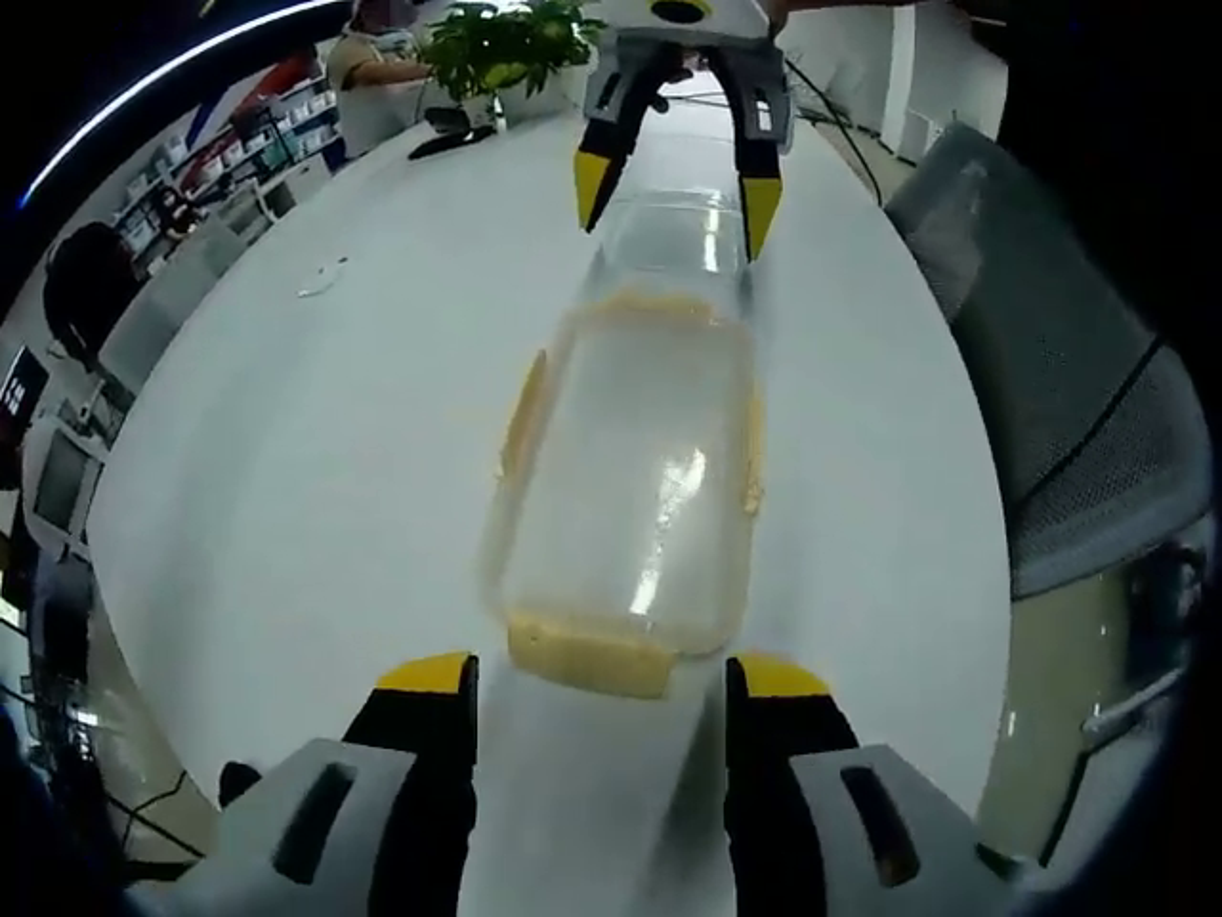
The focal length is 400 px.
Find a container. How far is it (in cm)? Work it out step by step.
Position in the image: (617, 539)
Edges: (502, 473), (755, 510)
Span in the image = sqrt((755 - 502)**2 + (510 - 473)**2) = 256 px
Physical span ~ 11.6 cm
Depth = focal length * physical span / span in the image = 400 * 11.6 / 256 = 18.1 cm
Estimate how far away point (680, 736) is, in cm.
12.7
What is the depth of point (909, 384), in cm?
19.0
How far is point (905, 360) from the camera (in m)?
0.200
